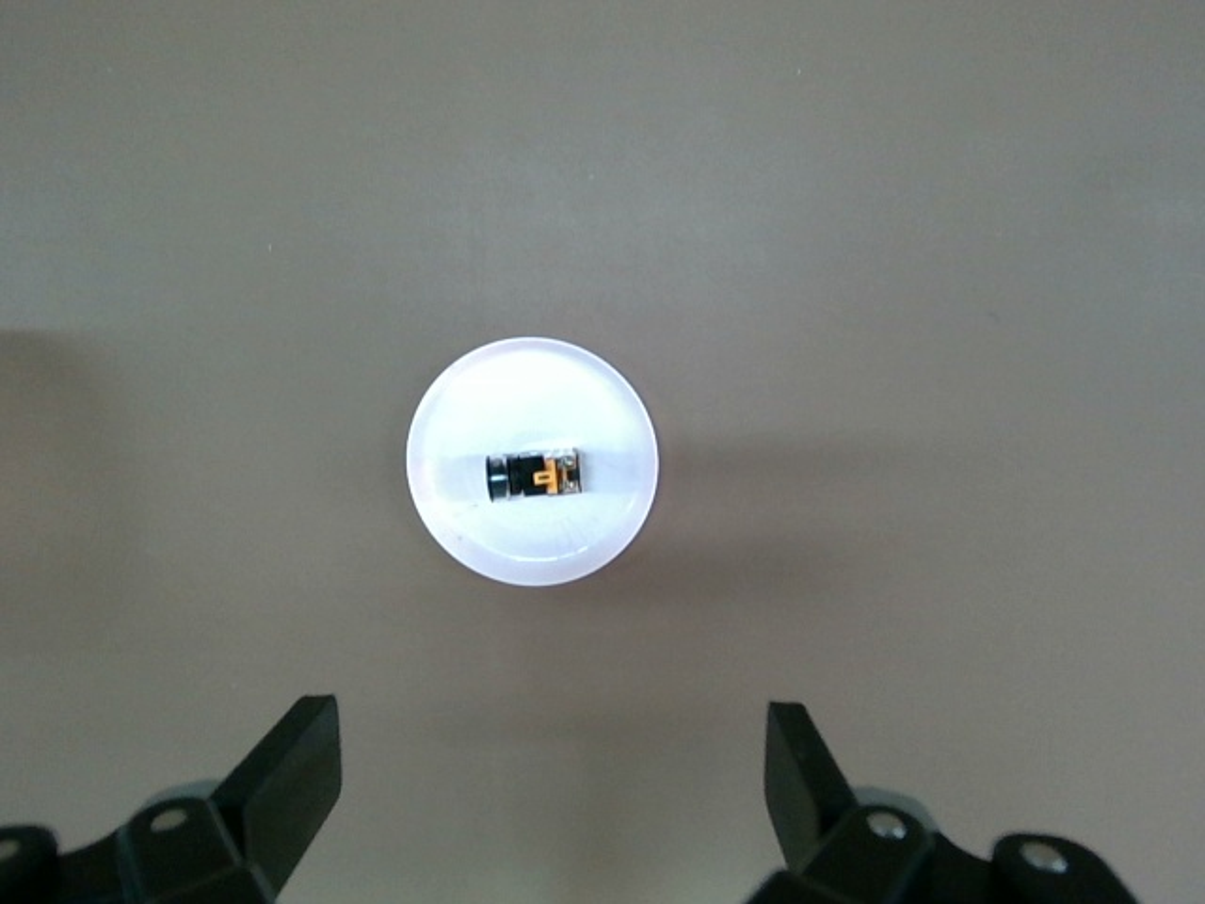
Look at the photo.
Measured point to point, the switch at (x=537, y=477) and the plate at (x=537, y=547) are 6.9 centimetres apart.
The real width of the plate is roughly 18.6 centimetres.
